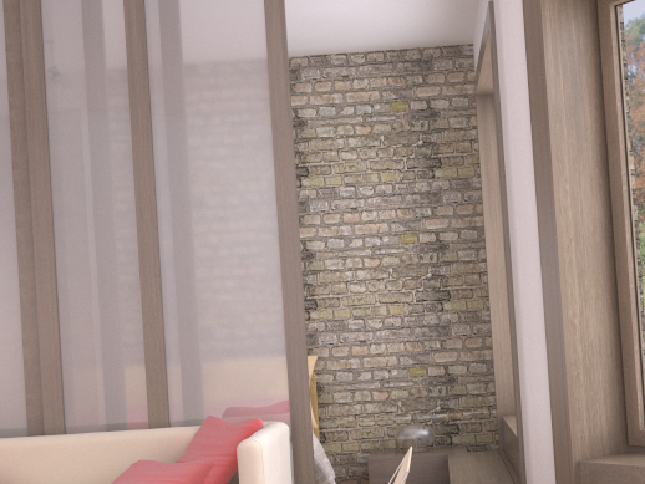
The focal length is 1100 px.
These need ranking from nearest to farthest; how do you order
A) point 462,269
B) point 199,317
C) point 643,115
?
point 643,115 → point 199,317 → point 462,269

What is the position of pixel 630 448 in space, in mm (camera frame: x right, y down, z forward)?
(1496, 1003, 5230)

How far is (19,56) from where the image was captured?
5.78 metres

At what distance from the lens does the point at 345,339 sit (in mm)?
8255

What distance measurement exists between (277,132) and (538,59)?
1324 mm

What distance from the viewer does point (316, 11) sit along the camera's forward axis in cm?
730

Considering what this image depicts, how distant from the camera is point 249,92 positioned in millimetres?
5565

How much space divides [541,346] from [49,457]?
2387 millimetres

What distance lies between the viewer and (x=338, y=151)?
8362 mm

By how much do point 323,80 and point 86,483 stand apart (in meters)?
4.10

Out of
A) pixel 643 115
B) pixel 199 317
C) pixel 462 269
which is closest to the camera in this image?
pixel 643 115

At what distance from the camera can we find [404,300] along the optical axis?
27.0 feet

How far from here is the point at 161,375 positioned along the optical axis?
5.49 m

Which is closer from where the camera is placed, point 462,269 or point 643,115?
point 643,115

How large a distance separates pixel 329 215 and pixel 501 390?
1.85m

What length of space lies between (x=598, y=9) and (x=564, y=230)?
1.13 m

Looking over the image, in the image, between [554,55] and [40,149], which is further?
[40,149]

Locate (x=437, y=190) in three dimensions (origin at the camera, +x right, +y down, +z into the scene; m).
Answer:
(0.87, -0.38, 8.27)

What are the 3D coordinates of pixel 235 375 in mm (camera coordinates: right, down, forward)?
(-424, 658, 5471)

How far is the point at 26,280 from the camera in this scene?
224 inches

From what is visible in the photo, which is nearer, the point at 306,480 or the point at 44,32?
the point at 306,480

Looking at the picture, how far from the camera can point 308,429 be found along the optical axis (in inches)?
213

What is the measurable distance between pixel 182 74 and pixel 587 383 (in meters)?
2.50
